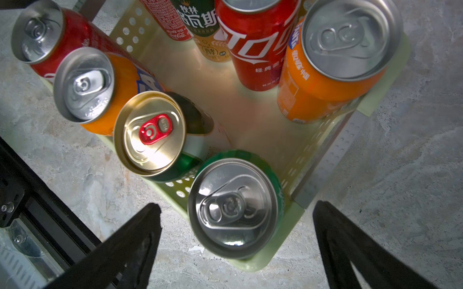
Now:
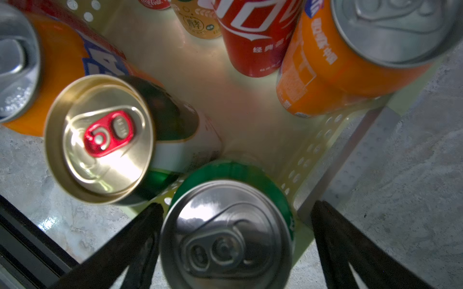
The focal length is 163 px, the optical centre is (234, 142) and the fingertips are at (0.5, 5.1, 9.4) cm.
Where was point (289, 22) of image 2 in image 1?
[281, 50]
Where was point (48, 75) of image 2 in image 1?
[117, 92]
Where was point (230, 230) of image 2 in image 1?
[236, 193]
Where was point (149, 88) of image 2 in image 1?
[182, 99]
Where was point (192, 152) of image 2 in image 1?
[209, 146]
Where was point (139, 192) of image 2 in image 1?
[172, 172]
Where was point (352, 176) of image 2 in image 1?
[332, 164]
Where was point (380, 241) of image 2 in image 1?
[376, 235]
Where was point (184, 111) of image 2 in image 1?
[204, 115]
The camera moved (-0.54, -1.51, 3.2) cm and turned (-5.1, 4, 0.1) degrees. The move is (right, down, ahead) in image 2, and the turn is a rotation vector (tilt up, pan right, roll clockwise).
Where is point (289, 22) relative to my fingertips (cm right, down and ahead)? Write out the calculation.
Match in image 1: (281, 50)
Lens distortion: small
Without the rotation = (281, 50) rotated by (5.1, -4, -0.1) degrees = (271, 32)
Shift in x = 271 - 289 = -18 px
Pixels from centre = 271 - 234 = 37 px
Depth = (focal length * move right - pixels from centre * move ahead) / shift = (163 * (-0.54) - 37 * 3.2) / (-18) = (-88.02 - 118.4) / (-18) = -206.42 / (-18) = 11.5 cm
Right of the camera: about 3.9 cm
Down from the camera: about -8.0 cm
From the fingertips = (right, down, depth) - fingertips = (3.9, -8.0, 11.5) - (0.5, 5.1, 9.4) = (3.4, -13.1, 2.1) cm
Between the fingers? no
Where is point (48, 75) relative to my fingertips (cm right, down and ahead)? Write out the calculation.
Match in image 1: (117, 92)
Lens distortion: small
Without the rotation = (117, 92) rotated by (5.1, -4, -0.1) degrees = (94, 72)
Shift in x = 94 - 48 = 46 px
Pixels from centre = 94 - 234 = -140 px
Depth = (focal length * move right - pixels from centre * move ahead) / shift = (163 * (-0.54) - (-140) * 3.2) / 46 = (-88.02 - (-448)) / 46 = 359.98 / 46 = 7.8 cm
Right of the camera: about -9.0 cm
Down from the camera: about -3.0 cm
From the fingertips = (right, down, depth) - fingertips = (-9.0, -3.0, 7.8) - (0.5, 5.1, 9.4) = (-9.5, -8.1, -1.6) cm
Between the fingers? no
